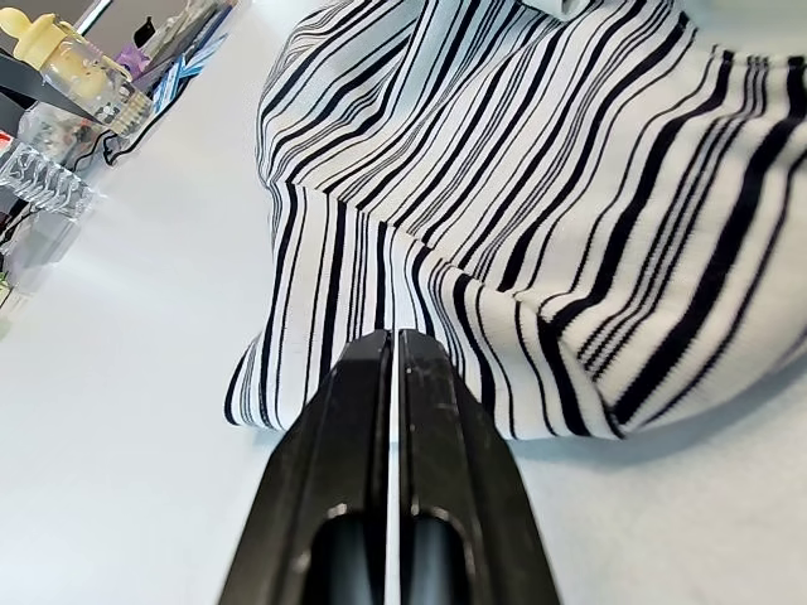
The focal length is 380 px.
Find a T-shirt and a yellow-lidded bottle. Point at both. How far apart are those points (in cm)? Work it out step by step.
T-shirt: pixel (561, 198), depth ≈ 13.7 cm
Yellow-lidded bottle: pixel (71, 63), depth ≈ 57.3 cm
Gap in the image plane ≈ 67.4 cm
Depth gap = 57.3 - 13.7 = 43.6 cm
Total distance = √(gap in the image plane² + depth gap²) = √(67.4² + 43.6²) = 80.3 cm
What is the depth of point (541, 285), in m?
0.123
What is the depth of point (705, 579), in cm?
8.0
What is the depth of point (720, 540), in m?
0.081
